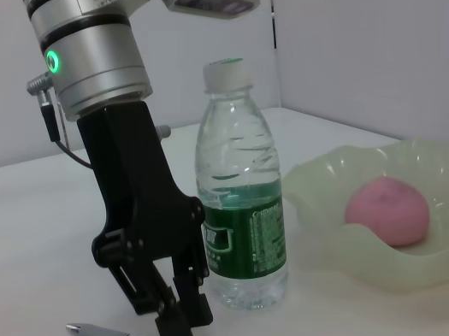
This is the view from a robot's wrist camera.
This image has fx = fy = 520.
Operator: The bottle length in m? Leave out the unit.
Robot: 0.178
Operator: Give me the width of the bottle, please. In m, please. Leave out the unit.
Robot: 0.058
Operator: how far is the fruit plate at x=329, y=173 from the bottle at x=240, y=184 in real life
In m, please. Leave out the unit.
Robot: 0.186
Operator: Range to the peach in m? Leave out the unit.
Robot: 0.425
